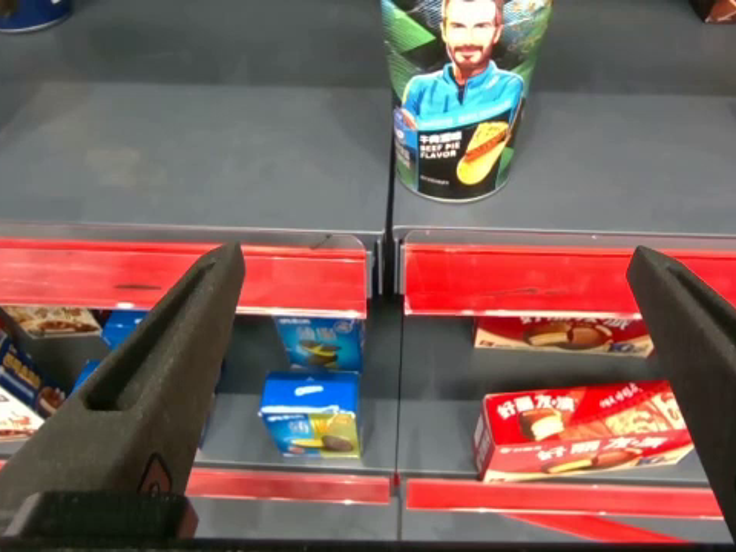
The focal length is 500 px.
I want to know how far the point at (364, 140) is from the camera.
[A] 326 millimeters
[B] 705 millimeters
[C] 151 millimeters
[A]
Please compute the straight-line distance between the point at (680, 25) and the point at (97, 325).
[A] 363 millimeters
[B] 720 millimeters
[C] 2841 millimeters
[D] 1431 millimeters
[B]
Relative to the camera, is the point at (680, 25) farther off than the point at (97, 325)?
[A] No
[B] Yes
[A]
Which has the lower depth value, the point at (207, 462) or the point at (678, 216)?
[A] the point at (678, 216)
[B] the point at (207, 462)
[A]
